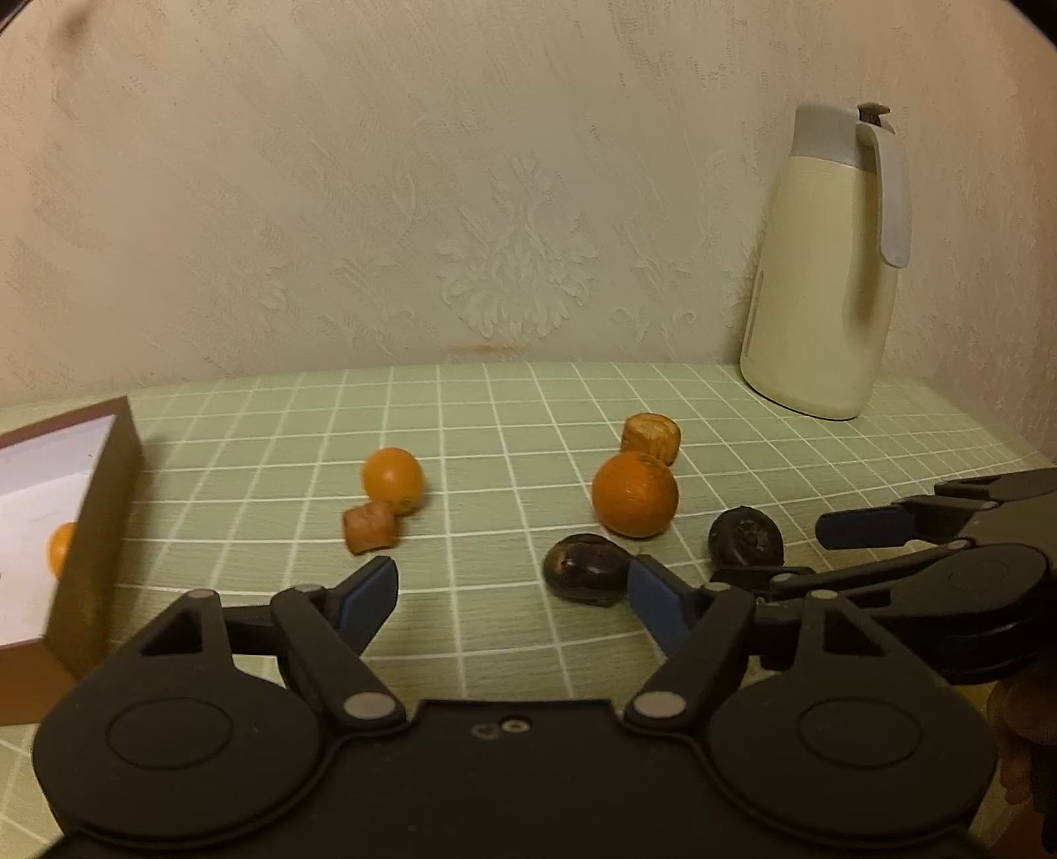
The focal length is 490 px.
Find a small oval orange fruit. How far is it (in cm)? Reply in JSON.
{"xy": [633, 487], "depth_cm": 22.2}
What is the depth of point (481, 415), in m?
0.338
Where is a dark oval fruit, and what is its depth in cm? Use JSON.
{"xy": [585, 567], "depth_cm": 18.5}
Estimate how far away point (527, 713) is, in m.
0.061
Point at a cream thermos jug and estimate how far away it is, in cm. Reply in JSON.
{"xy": [834, 252], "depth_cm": 30.2}
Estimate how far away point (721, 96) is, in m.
0.341
